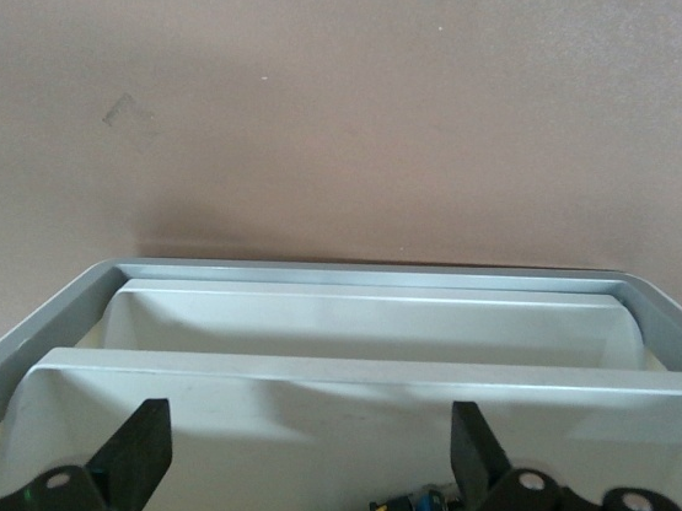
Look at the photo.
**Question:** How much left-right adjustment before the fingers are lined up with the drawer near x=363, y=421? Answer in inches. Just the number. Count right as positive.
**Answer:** 0.7

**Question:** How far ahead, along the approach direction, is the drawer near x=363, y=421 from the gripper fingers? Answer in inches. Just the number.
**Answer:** 0.5

